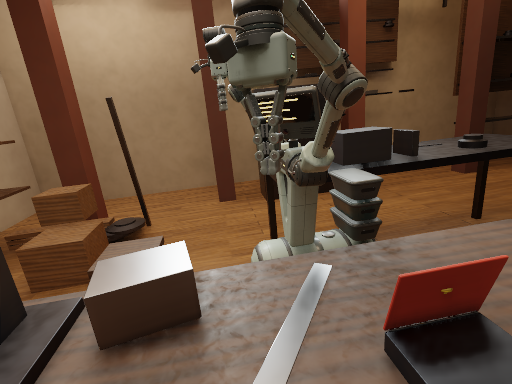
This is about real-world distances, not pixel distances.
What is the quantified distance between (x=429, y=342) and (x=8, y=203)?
536.1 centimetres

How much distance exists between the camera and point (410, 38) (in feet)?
16.807

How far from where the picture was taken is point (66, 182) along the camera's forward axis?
10.845 ft

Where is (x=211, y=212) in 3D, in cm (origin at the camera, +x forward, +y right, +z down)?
(379.8, -61.3, 28.3)

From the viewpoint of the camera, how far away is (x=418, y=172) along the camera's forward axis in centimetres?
473.1

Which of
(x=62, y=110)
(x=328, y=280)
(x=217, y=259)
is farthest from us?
(x=62, y=110)

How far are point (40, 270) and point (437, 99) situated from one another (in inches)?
267.20

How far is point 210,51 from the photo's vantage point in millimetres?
303

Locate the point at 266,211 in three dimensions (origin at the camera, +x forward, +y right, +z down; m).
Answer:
(3.624, 0.138, 0.256)

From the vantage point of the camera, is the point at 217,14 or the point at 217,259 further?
the point at 217,14

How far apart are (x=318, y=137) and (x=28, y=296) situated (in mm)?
2724

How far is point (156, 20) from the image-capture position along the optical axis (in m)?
4.425

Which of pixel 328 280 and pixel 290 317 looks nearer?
pixel 290 317

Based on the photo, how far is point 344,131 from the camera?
6.425 feet

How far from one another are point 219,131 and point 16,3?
245.4cm

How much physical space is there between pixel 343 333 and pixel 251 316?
186 millimetres

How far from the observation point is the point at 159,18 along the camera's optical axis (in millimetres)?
4424

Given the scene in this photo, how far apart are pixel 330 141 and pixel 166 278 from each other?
21.01 inches

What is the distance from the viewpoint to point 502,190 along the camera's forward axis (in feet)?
11.539

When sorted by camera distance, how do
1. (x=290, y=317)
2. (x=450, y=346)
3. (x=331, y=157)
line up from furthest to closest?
(x=331, y=157) > (x=290, y=317) > (x=450, y=346)

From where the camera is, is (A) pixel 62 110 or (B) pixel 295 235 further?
(A) pixel 62 110

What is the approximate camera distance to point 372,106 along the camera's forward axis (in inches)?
210.63

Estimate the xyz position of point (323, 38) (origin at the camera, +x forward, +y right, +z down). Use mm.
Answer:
(457, 112, -254)
